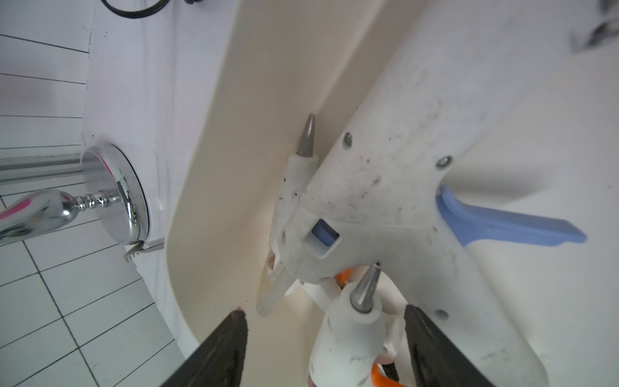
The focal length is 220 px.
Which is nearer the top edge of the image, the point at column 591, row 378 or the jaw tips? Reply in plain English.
The jaw tips are nearer the top of the image than the point at column 591, row 378.
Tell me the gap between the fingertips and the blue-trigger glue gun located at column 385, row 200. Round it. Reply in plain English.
About 6 cm straight-line.
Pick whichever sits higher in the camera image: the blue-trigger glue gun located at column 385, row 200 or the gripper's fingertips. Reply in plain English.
The blue-trigger glue gun located at column 385, row 200 is higher in the camera image.
